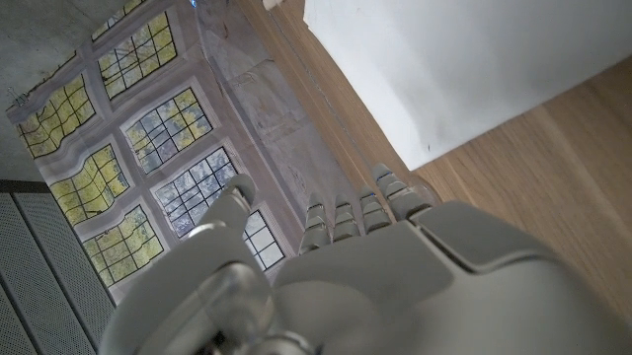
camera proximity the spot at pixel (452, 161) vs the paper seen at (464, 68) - the paper seen at (464, 68)
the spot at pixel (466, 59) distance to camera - 6 inches
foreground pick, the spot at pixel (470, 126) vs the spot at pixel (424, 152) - the spot at pixel (470, 126)
